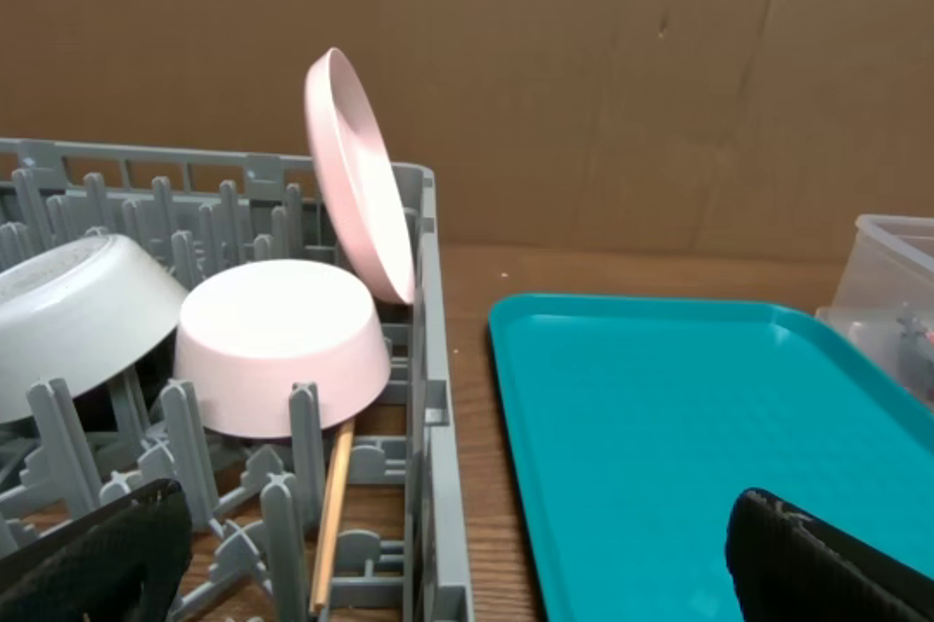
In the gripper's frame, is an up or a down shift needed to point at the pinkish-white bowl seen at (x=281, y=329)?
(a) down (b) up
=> a
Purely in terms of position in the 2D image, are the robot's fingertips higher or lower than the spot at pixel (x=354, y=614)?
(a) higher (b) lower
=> a
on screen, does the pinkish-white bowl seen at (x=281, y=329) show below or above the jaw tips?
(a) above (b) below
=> a
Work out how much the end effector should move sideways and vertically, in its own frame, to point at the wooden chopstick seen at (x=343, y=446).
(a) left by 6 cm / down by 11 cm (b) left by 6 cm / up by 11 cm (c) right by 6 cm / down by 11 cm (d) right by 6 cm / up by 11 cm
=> a
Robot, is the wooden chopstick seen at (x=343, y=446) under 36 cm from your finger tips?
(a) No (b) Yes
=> b
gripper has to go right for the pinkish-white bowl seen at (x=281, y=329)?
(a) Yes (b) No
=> b
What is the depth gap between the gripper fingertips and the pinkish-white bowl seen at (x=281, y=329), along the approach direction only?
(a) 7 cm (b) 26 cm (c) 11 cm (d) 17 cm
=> d
